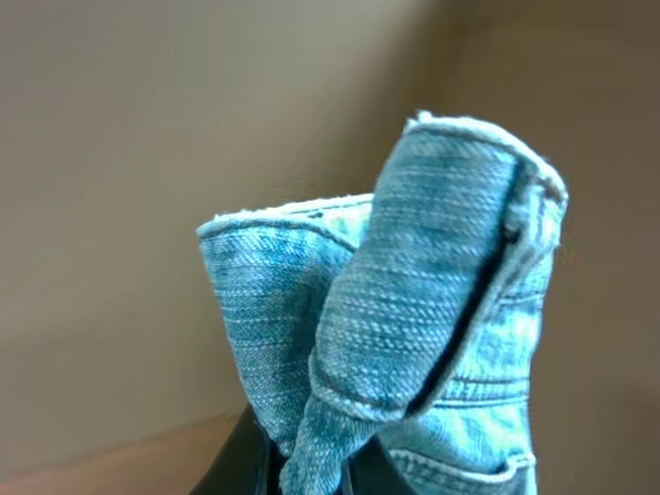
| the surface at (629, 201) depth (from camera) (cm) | 52.2 |
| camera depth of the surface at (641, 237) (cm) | 52.0 |
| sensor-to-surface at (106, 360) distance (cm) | 57.8 |
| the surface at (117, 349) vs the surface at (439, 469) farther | surface at (117, 349) |
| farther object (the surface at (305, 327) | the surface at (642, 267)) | surface at (642, 267) |
